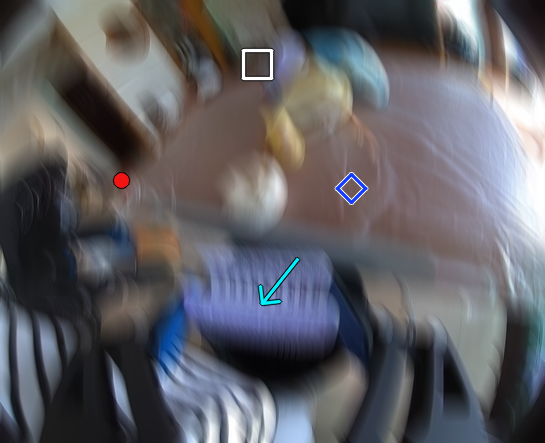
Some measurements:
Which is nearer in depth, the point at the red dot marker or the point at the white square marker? point at the white square marker
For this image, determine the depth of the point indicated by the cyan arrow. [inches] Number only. 3.1
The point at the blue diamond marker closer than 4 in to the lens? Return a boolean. False
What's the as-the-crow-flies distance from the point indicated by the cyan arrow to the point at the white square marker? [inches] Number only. 85.4
